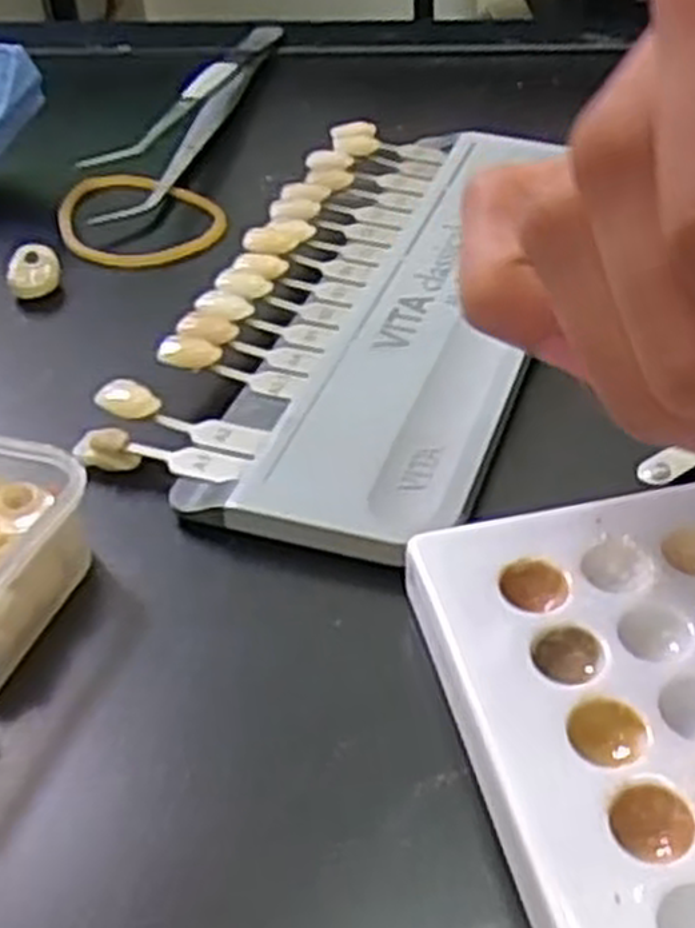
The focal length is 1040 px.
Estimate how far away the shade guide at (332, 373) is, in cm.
22.2
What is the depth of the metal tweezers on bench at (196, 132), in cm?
29.9
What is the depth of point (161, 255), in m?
0.256
